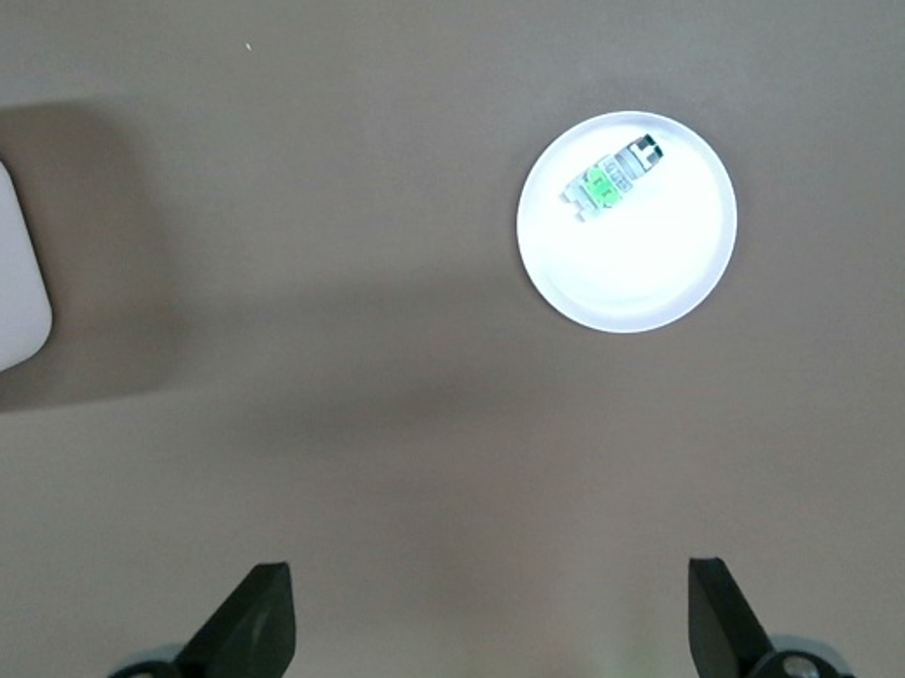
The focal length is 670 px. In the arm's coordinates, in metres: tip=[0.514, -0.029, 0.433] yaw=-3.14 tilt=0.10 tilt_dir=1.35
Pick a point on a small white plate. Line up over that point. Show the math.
Small white plate: at (628, 269)
Where the gripper would land: (528, 290)
Error right in the picture ≈ 0.087 m
Error up in the picture ≈ 0.018 m
Picture right, in the arm's axes = (cos(yaw), sin(yaw)) = (cos(-3.14), sin(-3.14)) = (-1.000, -0.002)
Picture up, in the arm's axes = (-sin(yaw), cos(yaw)) = (0.002, -1.000)
Move = error right · picture right + error up · picture up = 0.087 · (-1.000, -0.002) + 0.018 · (0.002, -1.000) = (-0.087, -0.018) m
New position = tip + move = (0.514, -0.029) + (-0.087, -0.018) = (0.427, -0.047) m
Distance to move = √((-0.087)² + (-0.018)²) = 0.089 m
Already lined up (within 0.02 m)? 0.089 ≥ 0.02, so no
